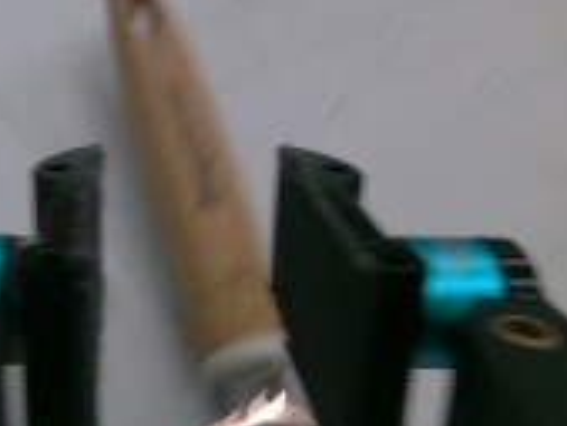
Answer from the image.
Q1. Find the depth of the surface at 1,306.
[1] 4.6 centimeters
[2] 11.7 centimeters
[3] 7.3 centimeters
A1. [3]

Q2. What's the distance to the surface at 374,78 from the camera position?
[1] 15.3 centimeters
[2] 24.7 centimeters
A2. [2]

Q3. In this picture, how far from the camera is the surface at 156,263?
[1] 12.3 centimeters
[2] 17.9 centimeters
A3. [2]

Q4. Looking from the camera, how much further away is the surface at 233,132 than the surface at 145,256?
[1] 2.5 centimeters
[2] 1.2 centimeters
[3] 1.7 centimeters
[4] 3.6 centimeters
A4. [4]

Q5. quick check: the surface at 119,85 or the surface at 132,357 closer to cam?
[1] the surface at 132,357
[2] the surface at 119,85
A5. [1]

